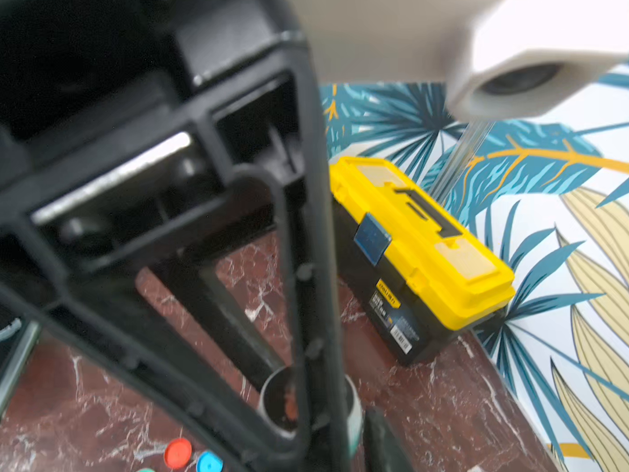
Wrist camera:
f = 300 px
Euclidean distance to the blue cap at 208,466 from fingertips (centimetres): 30.4
